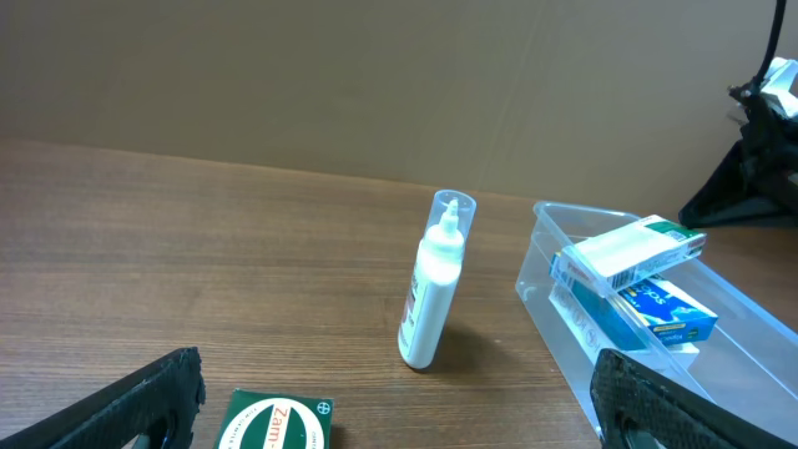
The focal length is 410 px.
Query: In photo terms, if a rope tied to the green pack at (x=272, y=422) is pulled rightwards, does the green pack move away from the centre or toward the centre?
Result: toward the centre
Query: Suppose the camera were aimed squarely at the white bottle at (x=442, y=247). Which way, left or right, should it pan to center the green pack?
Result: left
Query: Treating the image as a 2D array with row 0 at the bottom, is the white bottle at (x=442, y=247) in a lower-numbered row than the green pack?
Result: no
